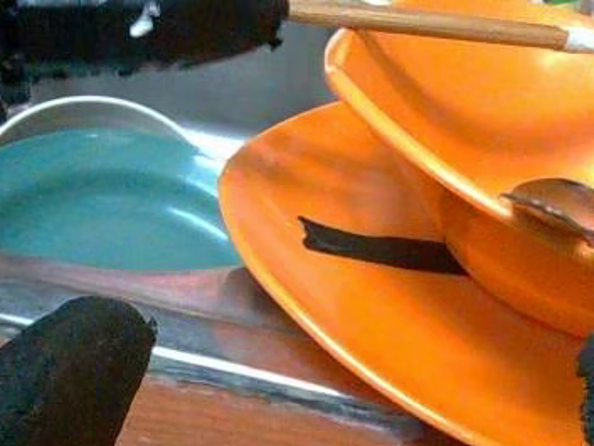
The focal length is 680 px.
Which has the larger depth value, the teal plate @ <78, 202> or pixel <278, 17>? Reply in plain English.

The teal plate @ <78, 202> is further away.

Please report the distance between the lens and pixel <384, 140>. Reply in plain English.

About 5.9 inches from the camera.

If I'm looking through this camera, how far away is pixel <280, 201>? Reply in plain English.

It's 8.9 inches away.

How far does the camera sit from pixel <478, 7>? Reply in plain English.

Close to 10.6 inches.

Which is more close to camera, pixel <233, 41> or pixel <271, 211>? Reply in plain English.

Pretty sure it's pixel <233, 41>.

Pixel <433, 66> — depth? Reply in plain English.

Roughly 9.9 inches from the viewpoint.

